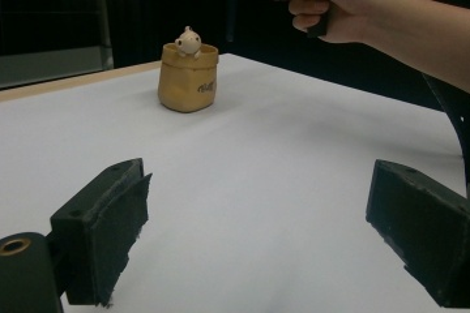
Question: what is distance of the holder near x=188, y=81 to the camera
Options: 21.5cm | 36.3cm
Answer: 36.3cm

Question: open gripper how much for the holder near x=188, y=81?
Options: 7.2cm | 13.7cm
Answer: 7.2cm

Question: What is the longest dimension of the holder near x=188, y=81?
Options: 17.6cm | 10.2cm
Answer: 10.2cm

